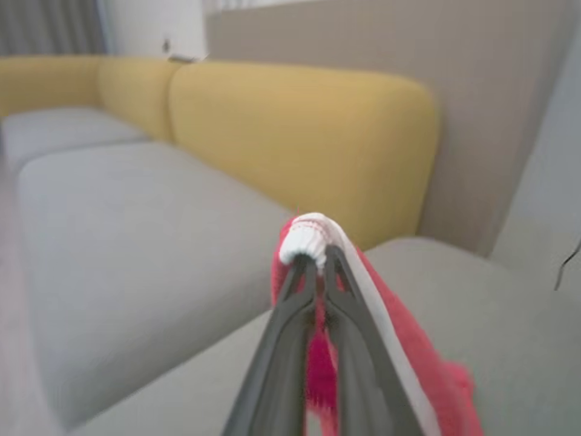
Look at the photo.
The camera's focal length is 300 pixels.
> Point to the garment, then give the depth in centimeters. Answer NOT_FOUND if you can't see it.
(309, 240), 10 cm
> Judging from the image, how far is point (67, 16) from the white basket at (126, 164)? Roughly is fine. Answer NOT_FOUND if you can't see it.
NOT_FOUND
